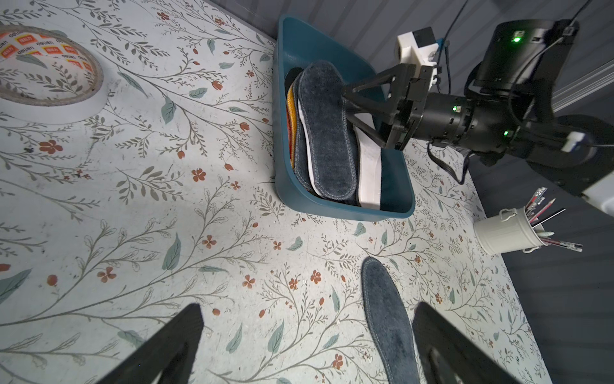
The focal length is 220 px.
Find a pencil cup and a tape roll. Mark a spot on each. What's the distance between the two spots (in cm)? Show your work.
Pencil cup: pixel (504, 232), depth ≈ 53.4 cm
Tape roll: pixel (52, 79), depth ≈ 22.3 cm
Difference in the image plane ≈ 78.3 cm
Depth difference = 53.4 − 22.3 = 31.1 cm
Total distance = √(difference in the image plane² + depth difference²) = √(78.3² + 31.1²) = 84.3 cm
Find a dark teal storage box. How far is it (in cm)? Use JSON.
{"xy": [303, 45], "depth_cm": 43.6}
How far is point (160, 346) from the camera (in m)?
0.07
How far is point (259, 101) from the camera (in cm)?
36.2
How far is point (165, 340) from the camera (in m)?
0.07
